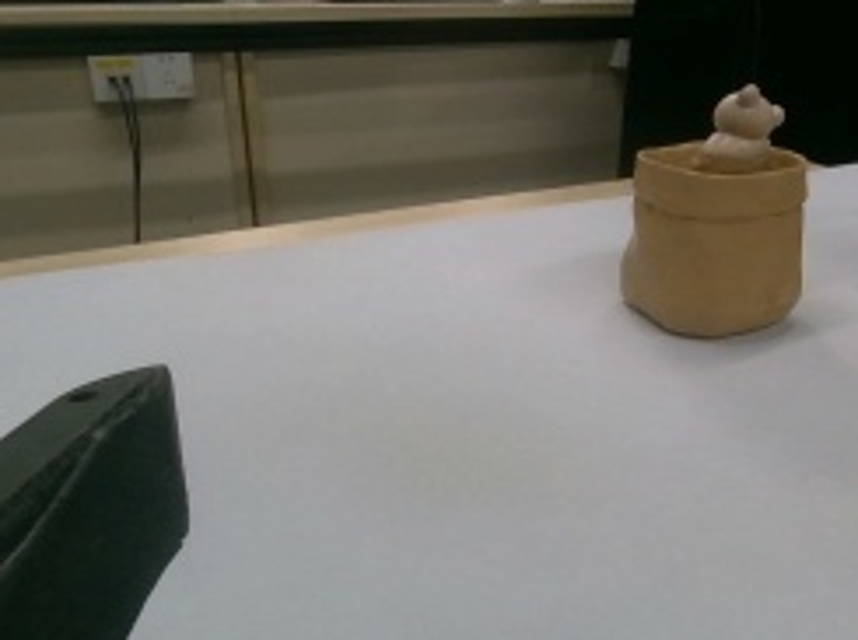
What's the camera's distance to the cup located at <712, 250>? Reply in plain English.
Maybe 33.2 centimetres.
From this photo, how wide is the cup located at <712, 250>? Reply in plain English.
Approximately 7.4 centimetres.
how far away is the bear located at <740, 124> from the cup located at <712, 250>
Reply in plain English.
Straight line: 7.0 centimetres.
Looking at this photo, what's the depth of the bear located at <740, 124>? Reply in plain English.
Roughly 35.6 centimetres.
